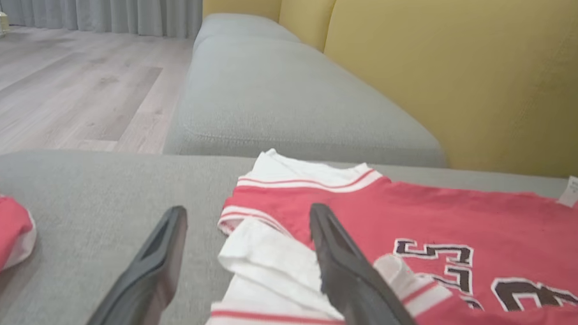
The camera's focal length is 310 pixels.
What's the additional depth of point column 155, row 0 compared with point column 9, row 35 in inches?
27.0 in
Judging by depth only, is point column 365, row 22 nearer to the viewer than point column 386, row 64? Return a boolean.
false
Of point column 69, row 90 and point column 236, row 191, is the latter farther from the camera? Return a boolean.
false
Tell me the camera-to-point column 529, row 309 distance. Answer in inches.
9.4 in
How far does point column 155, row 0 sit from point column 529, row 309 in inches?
149.0 in
